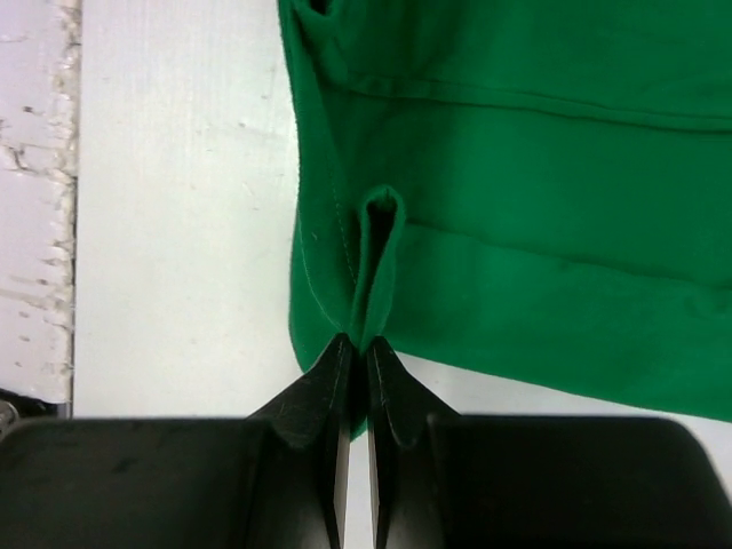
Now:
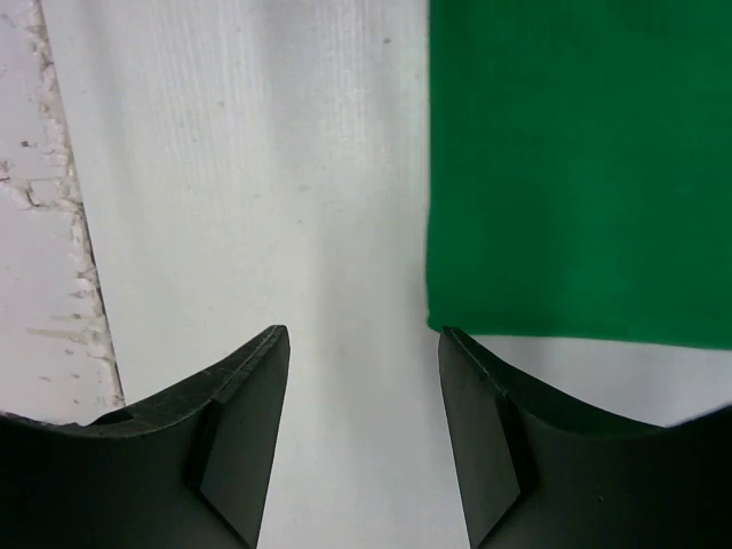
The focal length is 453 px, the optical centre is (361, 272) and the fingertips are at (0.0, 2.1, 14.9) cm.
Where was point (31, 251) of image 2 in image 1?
[6, 210]
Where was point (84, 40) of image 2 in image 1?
[119, 34]
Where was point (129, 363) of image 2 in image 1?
[89, 334]
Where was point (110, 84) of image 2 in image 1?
[136, 79]
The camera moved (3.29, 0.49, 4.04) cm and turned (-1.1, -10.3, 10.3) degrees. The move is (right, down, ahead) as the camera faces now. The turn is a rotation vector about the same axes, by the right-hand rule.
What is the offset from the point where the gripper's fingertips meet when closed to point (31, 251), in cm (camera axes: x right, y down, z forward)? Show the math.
Same point in image 1: (6, 210)
Lens distortion: small
Corrected for the turn = (6, 210) rotated by (1.1, 10.3, -10.3) degrees = (116, 259)
Shift in x = 116 - 31 = 85 px
Pixels from centre = 116 - 361 = -245 px
Depth = (focal length · move right - pixels from centre · move ahead) / shift = (453 · 3.29 - (-245) · 4.04) / 85 = (1490.37 - (-989.8)) / 85 = 2480.17 / 85 = 29.2 cm
Right of the camera ≈ -21.7 cm
Down from the camera ≈ -1.4 cm
From the fingertips = (right, down, depth) - fingertips = (-21.7, -1.4, 29.2) - (0.0, 2.1, 14.9) = (-21.7, -3.5, 14.3) cm
Would the fingertips close on that exact spot? no
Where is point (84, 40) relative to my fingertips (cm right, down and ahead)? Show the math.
Same point in image 1: (119, 34)
Lens distortion: small
Corrected for the turn = (119, 34) rotated by (1.1, 10.3, -10.3) degrees = (178, 80)
Shift in x = 178 - 84 = 94 px
Pixels from centre = 178 - 361 = -183 px
Depth = (focal length · move right - pixels from centre · move ahead) / shift = (453 · 3.29 - (-183) · 4.04) / 94 = (1490.37 - (-739.32)) / 94 = 2229.69 / 94 = 23.7 cm
Right of the camera ≈ -14.8 cm
Down from the camera ≈ -12.4 cm
From the fingertips = (right, down, depth) - fingertips = (-14.8, -12.4, 23.7) - (0.0, 2.1, 14.9) = (-14.8, -14.5, 8.8) cm
Would the fingertips close on that exact spot? no
